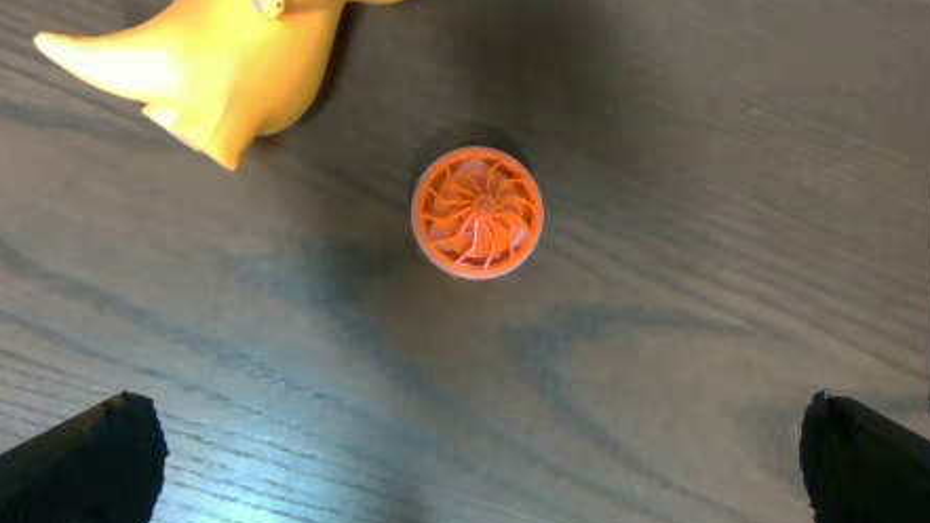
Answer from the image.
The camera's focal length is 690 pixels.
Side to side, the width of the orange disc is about 51 millimetres.
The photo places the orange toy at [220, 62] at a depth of 224 millimetres.
